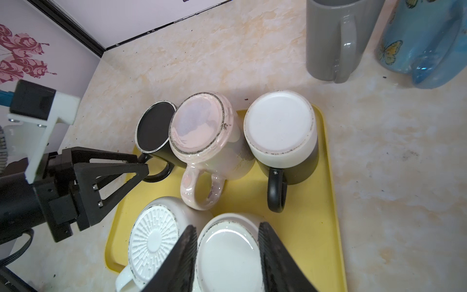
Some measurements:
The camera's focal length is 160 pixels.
Splitting the image down the middle, would the left piece hold more or less of the grey mug at pixel (341, 21) than the right piece?
[a] more
[b] less
[b] less
In a horizontally mirrored copy of this shot, the black mug at pixel (151, 134) sits on which side of the grey mug at pixel (341, 21), left or right?
[a] left
[b] right
[b] right
If I want a cropped picture showing the blue mug at pixel (416, 38) without the black mug at pixel (151, 134), should I cut from the right or left side?
[a] left
[b] right
[a] left
Which way should a wrist camera swing, right or left, to re-center its view from the blue mug at pixel (416, 38) to the white mug at pixel (164, 218)?
[a] left
[b] right
[a] left
Relative to the white mug at pixel (164, 218), is a rightward gripper move in the camera view a move away from or toward it?
[a] toward
[b] away from
[b] away from
